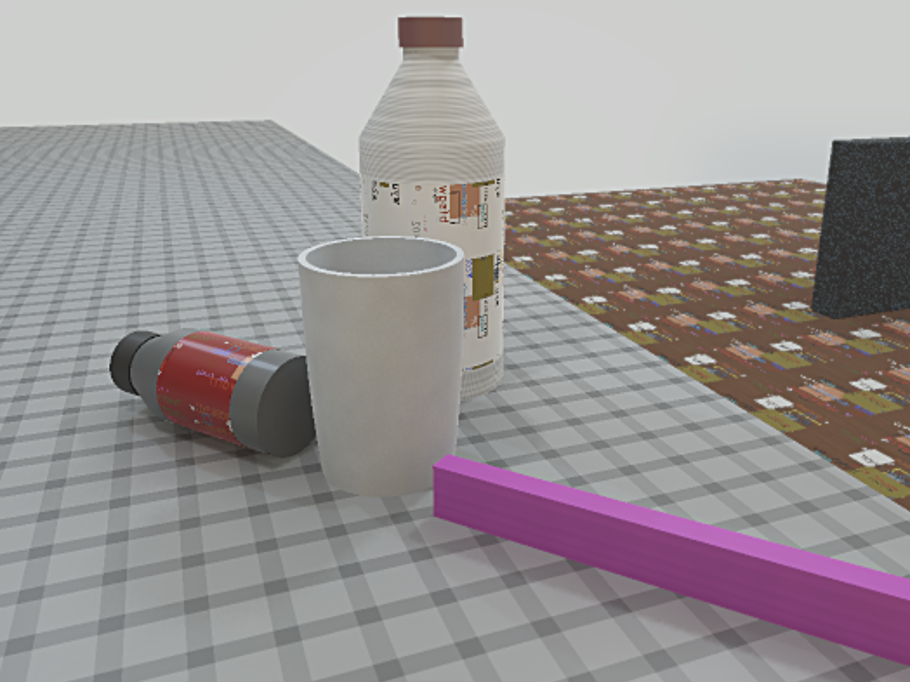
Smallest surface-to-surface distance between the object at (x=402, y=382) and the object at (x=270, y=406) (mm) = 7 millimeters
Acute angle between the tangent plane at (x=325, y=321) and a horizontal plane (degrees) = 89 degrees
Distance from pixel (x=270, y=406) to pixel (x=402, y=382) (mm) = 64 millimeters
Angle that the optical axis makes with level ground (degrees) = 20 degrees
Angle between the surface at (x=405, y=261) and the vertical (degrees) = 0 degrees
